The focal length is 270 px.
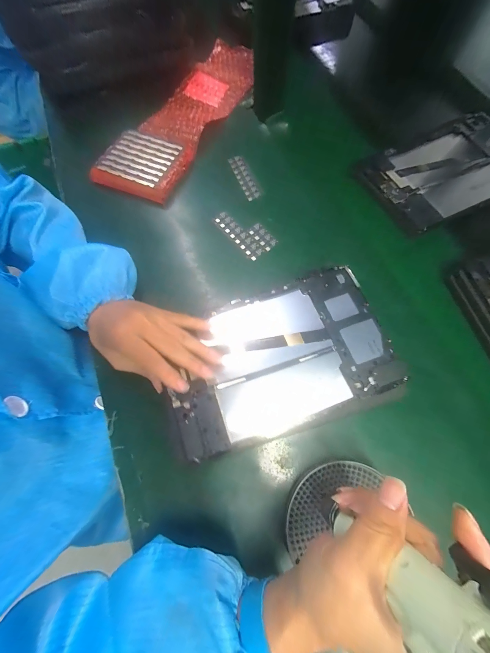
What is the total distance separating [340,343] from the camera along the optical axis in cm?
28.8

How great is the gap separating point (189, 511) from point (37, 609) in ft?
0.419

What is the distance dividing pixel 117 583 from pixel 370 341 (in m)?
0.318

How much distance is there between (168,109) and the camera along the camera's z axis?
47.7 centimetres

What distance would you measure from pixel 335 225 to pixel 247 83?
31.9cm

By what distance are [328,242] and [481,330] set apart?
0.267 m

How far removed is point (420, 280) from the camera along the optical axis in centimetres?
34.6

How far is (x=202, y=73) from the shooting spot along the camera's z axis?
0.487m

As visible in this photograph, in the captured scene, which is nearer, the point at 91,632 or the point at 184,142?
the point at 91,632

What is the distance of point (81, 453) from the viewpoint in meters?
0.286

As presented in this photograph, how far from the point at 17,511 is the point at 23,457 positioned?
43mm

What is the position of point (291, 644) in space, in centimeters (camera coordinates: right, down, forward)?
(2.8, 18.8, 15.7)

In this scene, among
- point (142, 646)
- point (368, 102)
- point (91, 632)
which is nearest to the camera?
point (142, 646)

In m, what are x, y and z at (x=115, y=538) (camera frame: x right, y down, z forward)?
(-0.191, 0.311, 0.391)

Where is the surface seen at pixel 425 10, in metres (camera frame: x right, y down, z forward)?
(0.527, -0.923, 0.776)

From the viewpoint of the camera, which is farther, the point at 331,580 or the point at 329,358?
the point at 329,358

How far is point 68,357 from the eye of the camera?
0.307 metres

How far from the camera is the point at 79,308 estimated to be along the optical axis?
276 millimetres

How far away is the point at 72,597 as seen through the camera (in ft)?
0.735

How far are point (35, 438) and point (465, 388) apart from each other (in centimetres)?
43.8

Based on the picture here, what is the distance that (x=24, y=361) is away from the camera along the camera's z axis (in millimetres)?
254

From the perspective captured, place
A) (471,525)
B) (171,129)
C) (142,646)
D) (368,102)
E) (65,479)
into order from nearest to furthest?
(471,525), (142,646), (65,479), (171,129), (368,102)

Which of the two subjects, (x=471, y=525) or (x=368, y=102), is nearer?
(x=471, y=525)
